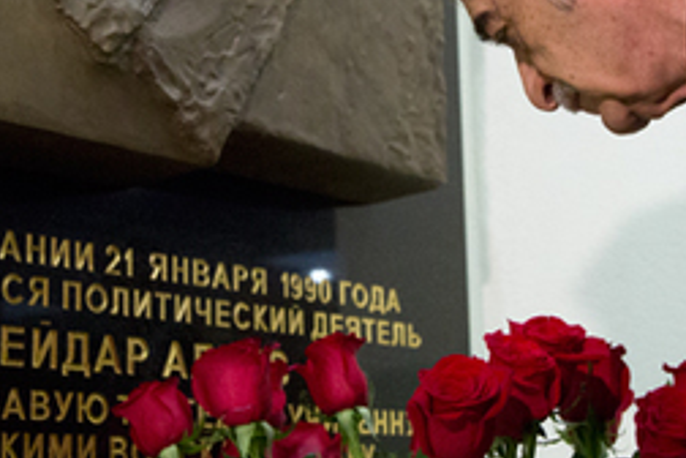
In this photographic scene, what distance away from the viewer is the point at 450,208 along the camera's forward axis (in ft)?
8.33

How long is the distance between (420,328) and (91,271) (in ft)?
2.26

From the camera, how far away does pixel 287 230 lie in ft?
7.18

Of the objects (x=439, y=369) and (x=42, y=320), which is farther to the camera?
(x=42, y=320)

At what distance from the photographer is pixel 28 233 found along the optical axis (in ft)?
5.96

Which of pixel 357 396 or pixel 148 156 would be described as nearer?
pixel 357 396

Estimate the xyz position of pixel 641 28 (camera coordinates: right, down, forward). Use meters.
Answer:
(0.26, -0.18, 1.30)

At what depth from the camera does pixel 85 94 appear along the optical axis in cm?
172

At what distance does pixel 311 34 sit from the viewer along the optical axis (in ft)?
6.78

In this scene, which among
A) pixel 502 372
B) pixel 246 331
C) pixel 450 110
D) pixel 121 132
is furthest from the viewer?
pixel 450 110

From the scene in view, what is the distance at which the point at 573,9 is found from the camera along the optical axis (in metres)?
1.31

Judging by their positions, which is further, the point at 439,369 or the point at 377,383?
the point at 377,383

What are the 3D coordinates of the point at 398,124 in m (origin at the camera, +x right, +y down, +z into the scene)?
(0.08, -0.15, 2.17)

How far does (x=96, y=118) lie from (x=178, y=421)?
47 centimetres

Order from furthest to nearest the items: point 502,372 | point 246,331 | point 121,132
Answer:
point 246,331, point 121,132, point 502,372

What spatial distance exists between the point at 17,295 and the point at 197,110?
31 centimetres

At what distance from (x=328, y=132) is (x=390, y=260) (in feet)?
1.26

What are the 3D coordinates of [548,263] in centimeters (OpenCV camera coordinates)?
(39, 6, 281)

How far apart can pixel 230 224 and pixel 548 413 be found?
0.91 metres

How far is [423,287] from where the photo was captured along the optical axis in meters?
2.43

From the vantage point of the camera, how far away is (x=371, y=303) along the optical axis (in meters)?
2.31

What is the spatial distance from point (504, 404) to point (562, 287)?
5.24 feet

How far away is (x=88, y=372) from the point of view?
1852 millimetres
